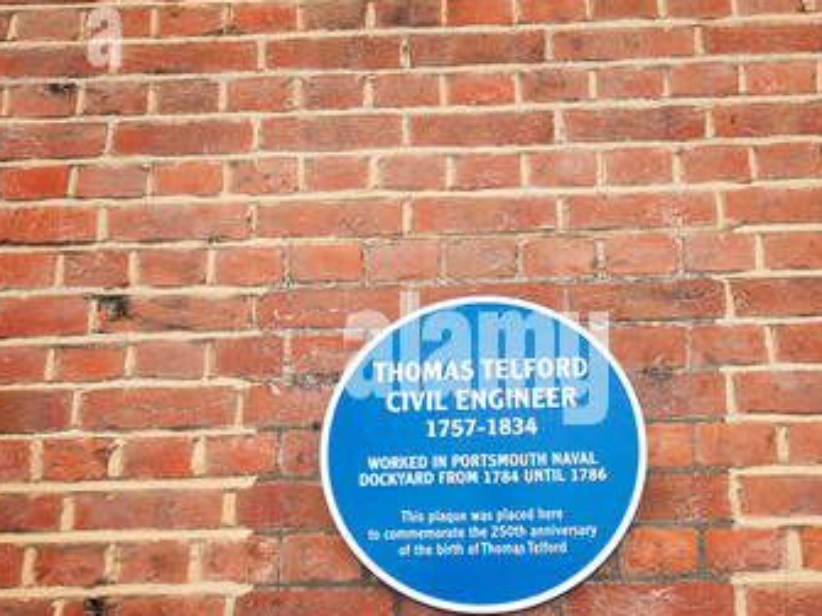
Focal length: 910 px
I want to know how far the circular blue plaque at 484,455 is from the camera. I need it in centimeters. 122.1 cm
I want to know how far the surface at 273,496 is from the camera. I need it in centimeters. 124.2 cm
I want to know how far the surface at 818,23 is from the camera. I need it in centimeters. 137.1 cm
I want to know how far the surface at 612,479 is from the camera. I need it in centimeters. 120.7 cm
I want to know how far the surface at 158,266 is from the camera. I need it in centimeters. 131.8 cm
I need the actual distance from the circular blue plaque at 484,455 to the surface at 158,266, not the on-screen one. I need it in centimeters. 54.8 cm
